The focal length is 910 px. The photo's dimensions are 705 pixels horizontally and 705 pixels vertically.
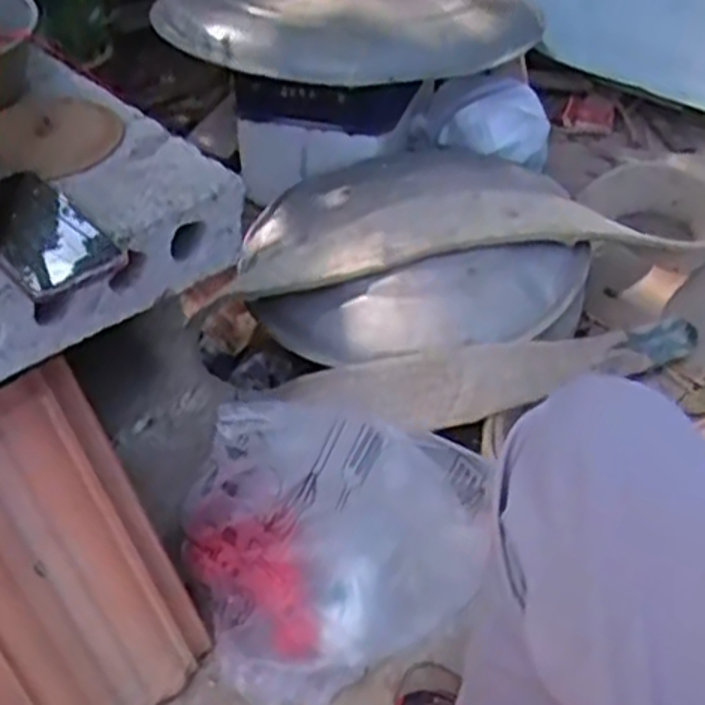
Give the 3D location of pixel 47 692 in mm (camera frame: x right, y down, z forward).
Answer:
(-265, 294, 784)

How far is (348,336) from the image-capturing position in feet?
3.584

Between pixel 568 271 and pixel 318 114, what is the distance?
513mm

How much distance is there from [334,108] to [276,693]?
891mm

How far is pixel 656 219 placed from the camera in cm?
139.4

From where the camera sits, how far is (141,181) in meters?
0.760

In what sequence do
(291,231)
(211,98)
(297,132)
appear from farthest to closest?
(211,98), (297,132), (291,231)

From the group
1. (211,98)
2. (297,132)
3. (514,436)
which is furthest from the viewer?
(211,98)

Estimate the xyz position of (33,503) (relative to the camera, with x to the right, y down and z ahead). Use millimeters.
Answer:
(-276, 131, 784)

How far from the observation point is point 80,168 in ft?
2.541

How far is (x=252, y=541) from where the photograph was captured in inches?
35.43

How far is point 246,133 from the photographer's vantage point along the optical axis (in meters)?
1.481

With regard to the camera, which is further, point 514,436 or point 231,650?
point 231,650

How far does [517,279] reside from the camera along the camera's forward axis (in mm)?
1102

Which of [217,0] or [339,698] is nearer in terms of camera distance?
[339,698]

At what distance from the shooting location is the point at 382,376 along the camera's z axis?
3.487 feet

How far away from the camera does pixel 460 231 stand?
3.710ft

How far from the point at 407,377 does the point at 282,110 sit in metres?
0.576

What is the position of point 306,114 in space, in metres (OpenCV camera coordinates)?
(-0.072, -0.371, 1.423)

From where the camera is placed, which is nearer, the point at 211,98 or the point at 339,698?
the point at 339,698

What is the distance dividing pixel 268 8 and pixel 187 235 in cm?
78.8

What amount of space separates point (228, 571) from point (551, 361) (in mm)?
428

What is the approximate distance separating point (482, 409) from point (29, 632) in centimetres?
54.2
